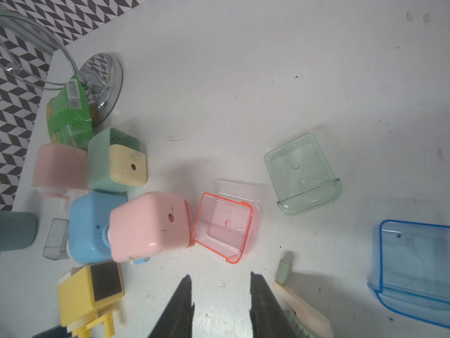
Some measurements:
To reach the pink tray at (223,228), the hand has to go right.
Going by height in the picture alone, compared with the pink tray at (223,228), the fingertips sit lower.
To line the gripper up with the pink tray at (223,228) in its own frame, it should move 0.01 m right and 0.06 m down.
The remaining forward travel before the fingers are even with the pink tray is 0.10 m.
